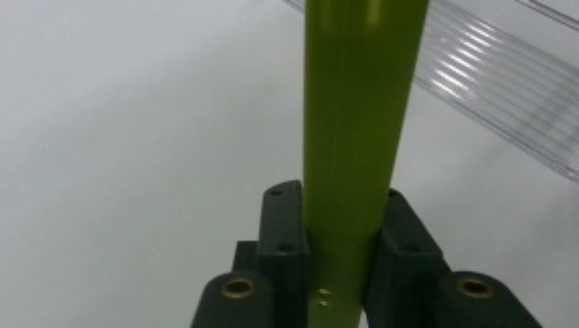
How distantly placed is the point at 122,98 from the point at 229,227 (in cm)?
10.7

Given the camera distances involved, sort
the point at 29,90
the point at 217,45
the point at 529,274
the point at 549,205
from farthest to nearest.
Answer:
the point at 217,45, the point at 29,90, the point at 549,205, the point at 529,274

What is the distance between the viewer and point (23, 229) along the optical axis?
0.200 metres

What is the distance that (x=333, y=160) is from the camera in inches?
2.98

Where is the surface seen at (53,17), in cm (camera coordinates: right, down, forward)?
(-15.7, -9.8, 29.9)

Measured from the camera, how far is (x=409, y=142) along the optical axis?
0.252 m

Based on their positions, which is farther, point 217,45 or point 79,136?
point 217,45

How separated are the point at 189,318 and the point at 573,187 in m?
0.214

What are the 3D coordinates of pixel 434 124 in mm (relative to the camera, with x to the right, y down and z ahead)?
(86, -23, 263)

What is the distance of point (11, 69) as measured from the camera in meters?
0.264

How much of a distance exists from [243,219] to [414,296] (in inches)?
5.63

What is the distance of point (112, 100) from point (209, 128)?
0.060m

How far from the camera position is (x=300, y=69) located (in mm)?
285

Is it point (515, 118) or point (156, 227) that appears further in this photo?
point (515, 118)

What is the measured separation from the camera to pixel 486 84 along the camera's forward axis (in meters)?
0.287

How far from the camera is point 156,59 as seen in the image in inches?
11.01

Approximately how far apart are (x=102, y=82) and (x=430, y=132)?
19.6 cm

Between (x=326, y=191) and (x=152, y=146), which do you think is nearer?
(x=326, y=191)

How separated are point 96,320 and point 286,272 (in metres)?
0.135

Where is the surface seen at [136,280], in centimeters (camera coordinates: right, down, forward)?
(-6.7, 5.1, 18.9)

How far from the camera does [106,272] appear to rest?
0.190 metres

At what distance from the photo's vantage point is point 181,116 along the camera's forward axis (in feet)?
0.824

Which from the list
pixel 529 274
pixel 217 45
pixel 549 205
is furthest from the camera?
pixel 217 45
